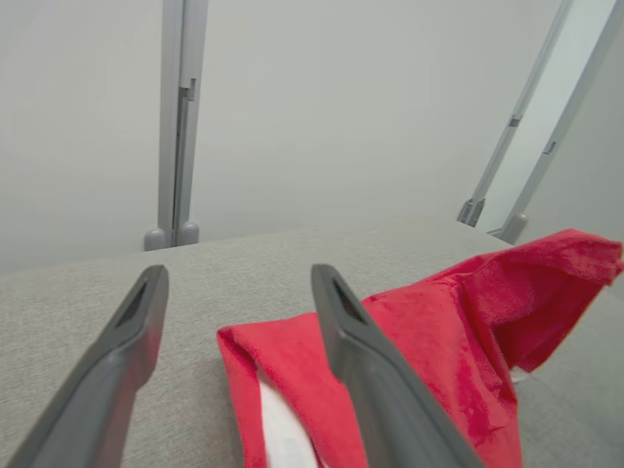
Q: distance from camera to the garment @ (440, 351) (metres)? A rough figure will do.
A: 0.23 m
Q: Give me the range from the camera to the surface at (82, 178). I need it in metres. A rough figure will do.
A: 0.52 m
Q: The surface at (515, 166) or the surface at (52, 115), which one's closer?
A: the surface at (52, 115)
